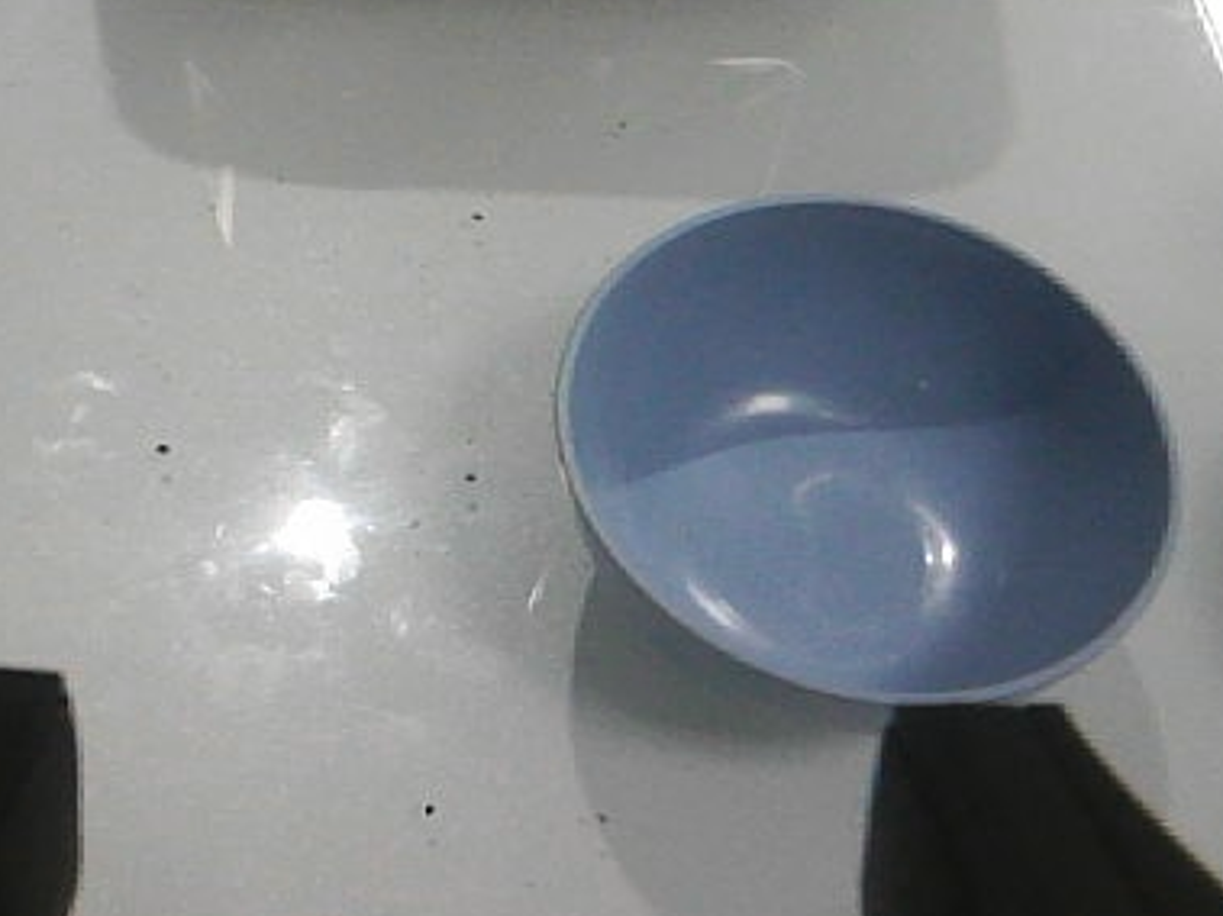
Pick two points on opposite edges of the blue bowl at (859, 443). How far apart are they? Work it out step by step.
Real size ≈ 13.3 cm
Edge pixels: (563, 375), (1171, 527)
Size in the image = √((1171 - 563)² + (527 - 375)²) = 627 px
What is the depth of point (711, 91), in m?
0.484
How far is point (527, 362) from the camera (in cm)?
42.1
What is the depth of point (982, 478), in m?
0.391
